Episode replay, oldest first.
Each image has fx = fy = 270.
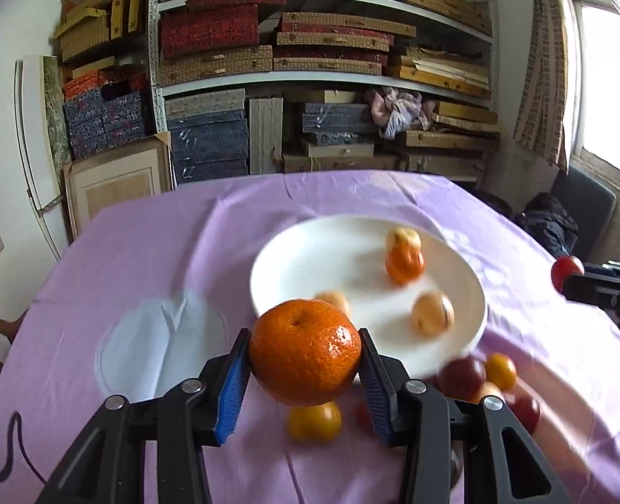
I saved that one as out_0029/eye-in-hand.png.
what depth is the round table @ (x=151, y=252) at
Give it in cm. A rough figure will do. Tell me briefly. Maybe 37 cm.
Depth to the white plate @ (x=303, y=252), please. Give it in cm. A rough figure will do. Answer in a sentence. The depth is 34 cm.
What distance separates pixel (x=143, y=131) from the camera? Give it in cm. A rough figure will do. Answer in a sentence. The depth is 109 cm.
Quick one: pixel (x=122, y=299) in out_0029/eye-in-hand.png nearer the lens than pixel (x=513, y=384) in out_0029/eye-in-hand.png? no
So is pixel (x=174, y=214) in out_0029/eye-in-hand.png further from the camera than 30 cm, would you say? yes
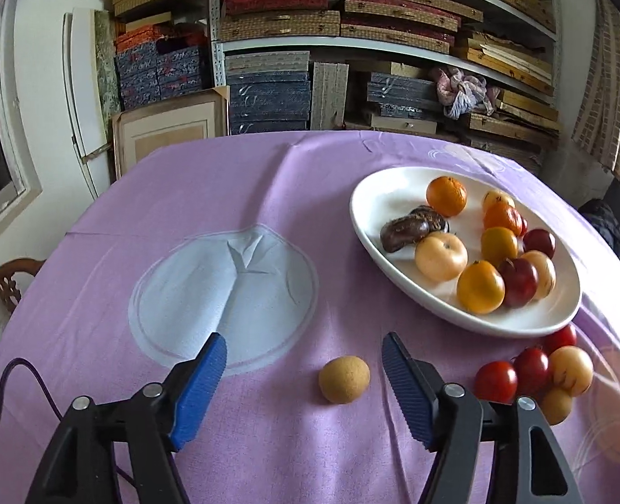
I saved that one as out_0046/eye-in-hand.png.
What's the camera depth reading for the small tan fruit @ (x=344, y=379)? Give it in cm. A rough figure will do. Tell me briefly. Around 13 cm.
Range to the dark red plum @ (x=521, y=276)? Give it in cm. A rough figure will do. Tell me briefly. Roughly 16 cm.
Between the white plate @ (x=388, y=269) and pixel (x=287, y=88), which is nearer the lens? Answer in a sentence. The white plate @ (x=388, y=269) is nearer the lens.
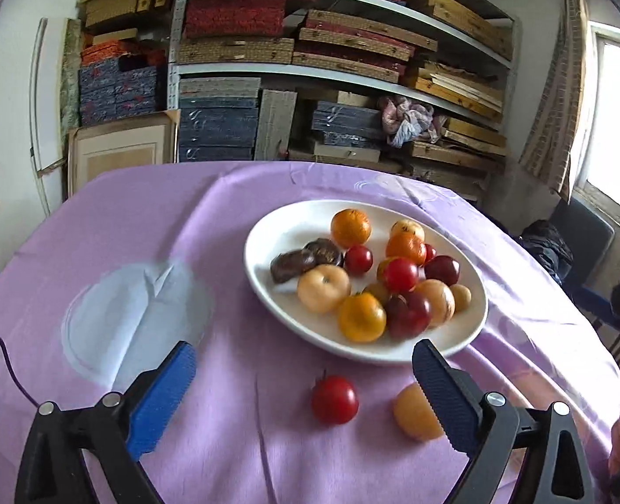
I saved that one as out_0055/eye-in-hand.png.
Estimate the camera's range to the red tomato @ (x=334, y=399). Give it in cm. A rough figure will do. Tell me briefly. About 15 cm from the camera.
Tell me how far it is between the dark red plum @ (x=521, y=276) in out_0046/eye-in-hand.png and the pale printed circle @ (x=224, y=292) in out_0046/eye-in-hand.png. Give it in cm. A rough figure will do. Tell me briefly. Close to 23 cm.
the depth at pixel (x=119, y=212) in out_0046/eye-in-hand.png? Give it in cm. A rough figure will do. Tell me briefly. 32 cm or so.
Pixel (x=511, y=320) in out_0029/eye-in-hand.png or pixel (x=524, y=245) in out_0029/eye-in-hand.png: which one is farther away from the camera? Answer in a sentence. Pixel (x=524, y=245) in out_0029/eye-in-hand.png is the farther one.
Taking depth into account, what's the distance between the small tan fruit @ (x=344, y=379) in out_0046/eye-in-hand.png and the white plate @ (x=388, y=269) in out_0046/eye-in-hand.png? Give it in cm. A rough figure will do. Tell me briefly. ~8 cm
